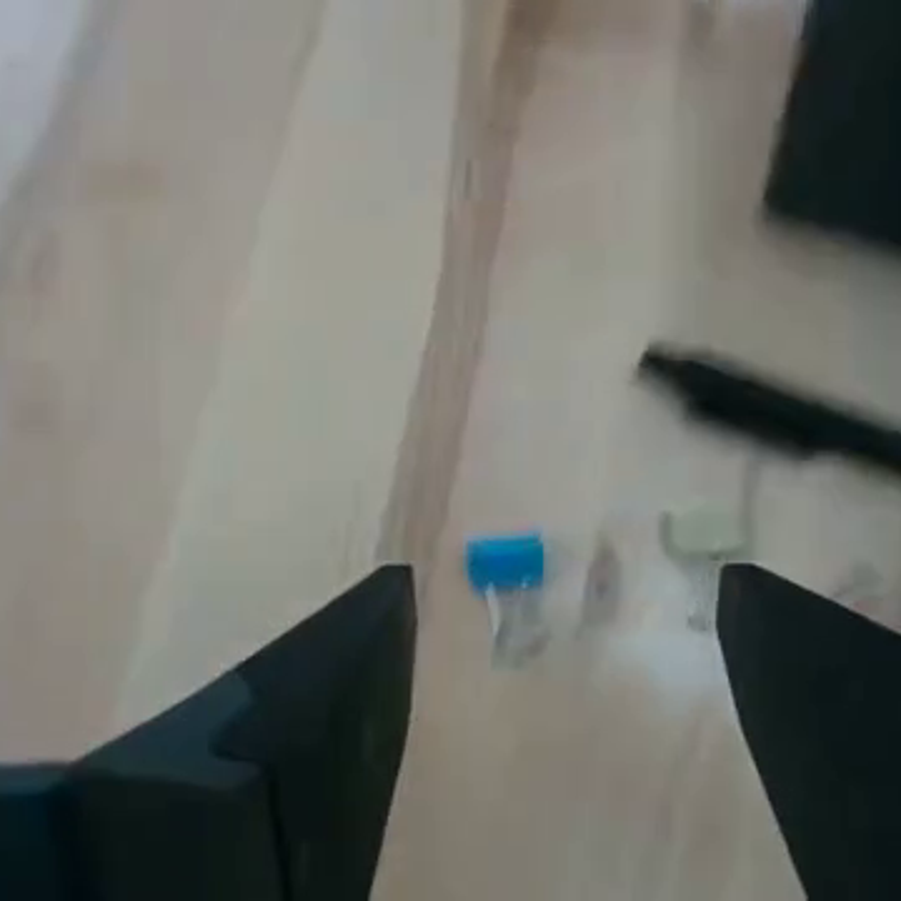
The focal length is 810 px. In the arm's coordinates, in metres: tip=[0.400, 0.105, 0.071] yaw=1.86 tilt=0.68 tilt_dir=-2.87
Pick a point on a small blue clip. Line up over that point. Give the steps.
Small blue clip: at (501, 566)
Spot straight below the gripper: (540, 646)
Error right in the picture ≈ -0.008 m
Error up in the picture ≈ 0.016 m
Picture right, in the arm's axes = (cos(yaw), sin(yaw)) = (cos(1.86), sin(1.86)) = (-0.285, 0.958)
Picture up, in the arm's axes = (-sin(yaw), cos(yaw)) = (-0.958, -0.285)
Move = error right * picture right + error up * picture up = -0.008 * (-0.285, 0.958) + 0.016 * (-0.958, -0.285) = (-0.013, -0.012) m
Target = tip + move = (0.400, 0.105) + (-0.013, -0.012) = (0.387, 0.093) m
Length of the move = sqrt((-0.013)^2 + (-0.012)^2) = 0.018 m
Already lined up (within 0.02 m)? 0.018 < 0.02, so yes
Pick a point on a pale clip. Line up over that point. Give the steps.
Pale clip: at (699, 534)
Spot straight below the gripper: (540, 646)
Error right in the picture ≈ 0.034 m
Error up in the picture ≈ 0.023 m
Picture right, in the arm's axes = (cos(yaw), sin(yaw)) = (cos(1.86), sin(1.86)) = (-0.285, 0.958)
Picture up, in the arm's axes = (-sin(yaw), cos(yaw)) = (-0.958, -0.285)
Move = error right * picture right + error up * picture up = 0.034 * (-0.285, 0.958) + 0.023 * (-0.958, -0.285) = (-0.032, 0.026) m
Target = tip + move = (0.400, 0.105) + (-0.032, 0.026) = (0.368, 0.131) m
Length of the move = sqrt((-0.032)^2 + 0.026^2) = 0.041 m
Already lined up (within 0.02 m)? 0.041 >= 0.02, so no
